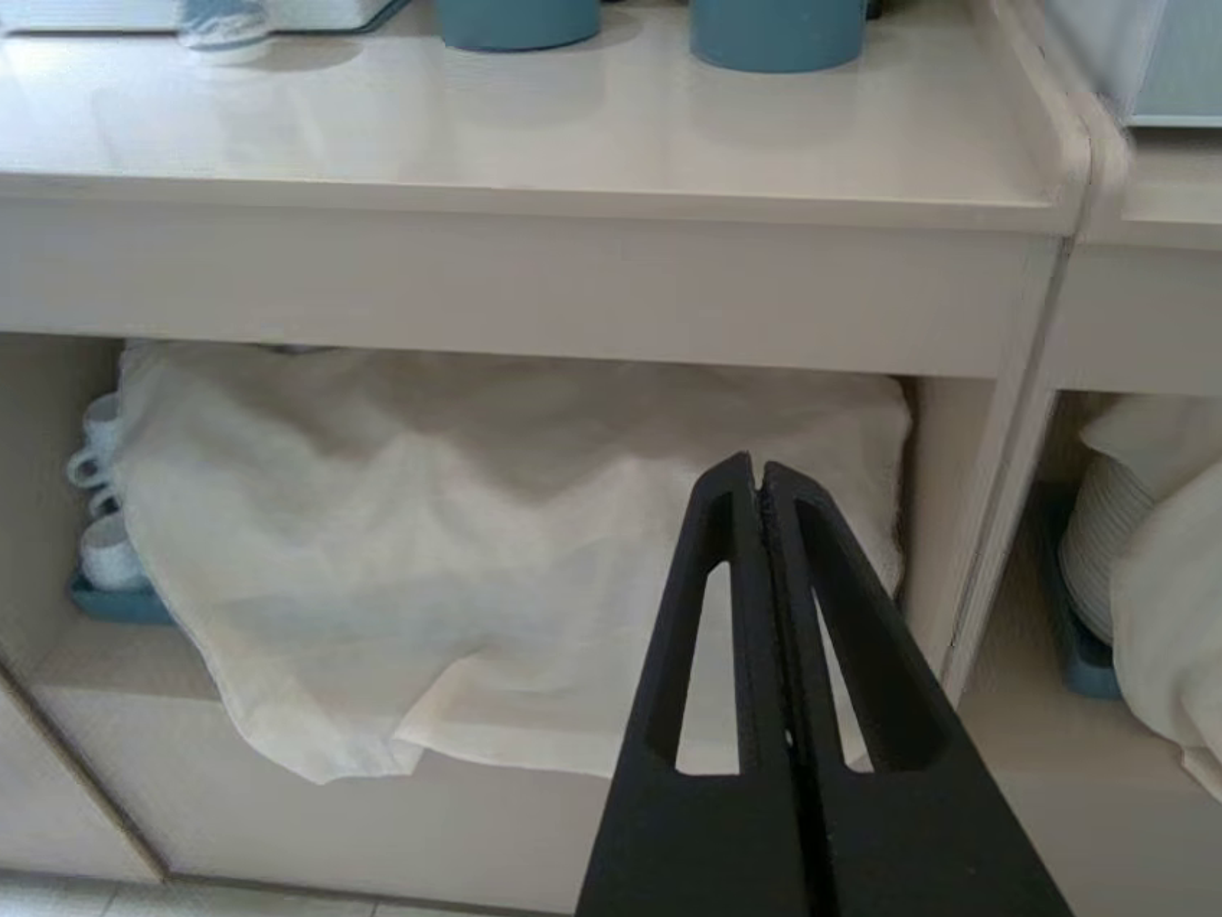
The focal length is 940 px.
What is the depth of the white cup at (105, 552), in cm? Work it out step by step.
Real span: about 7.0 cm
Endpoints: (93, 522), (121, 590)
Apparent span = sqrt((121 - 93)^2 + (590 - 522)^2) = 74 px
Depth = focal length * real span / apparent span = 940 * 7.0 / 74 = 88.9 cm
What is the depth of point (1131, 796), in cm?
79.0
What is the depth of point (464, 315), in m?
0.539
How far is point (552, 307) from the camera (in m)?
0.529
